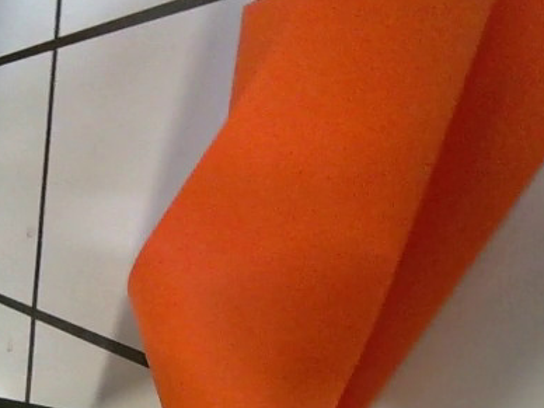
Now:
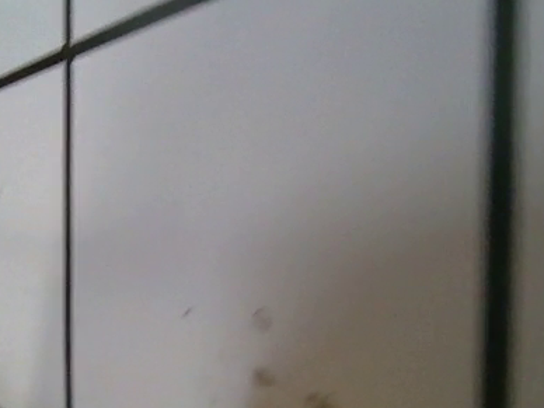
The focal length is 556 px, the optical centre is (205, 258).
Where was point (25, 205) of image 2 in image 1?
out of view
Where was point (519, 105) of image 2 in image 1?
out of view
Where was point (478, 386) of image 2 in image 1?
out of view
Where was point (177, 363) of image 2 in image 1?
out of view
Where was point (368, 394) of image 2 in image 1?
out of view
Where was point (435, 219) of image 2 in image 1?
out of view
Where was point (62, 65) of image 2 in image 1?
out of view
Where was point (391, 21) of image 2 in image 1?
out of view
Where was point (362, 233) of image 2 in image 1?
out of view
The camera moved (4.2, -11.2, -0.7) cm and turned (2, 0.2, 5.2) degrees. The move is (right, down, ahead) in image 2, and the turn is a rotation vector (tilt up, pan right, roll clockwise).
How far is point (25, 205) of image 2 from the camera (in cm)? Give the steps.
In image 1: out of view, so can't triangulate
Depth ≈ 15.4 cm
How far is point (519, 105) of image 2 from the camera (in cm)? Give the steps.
In image 1: out of view, so can't triangulate
Depth ≈ 6.5 cm
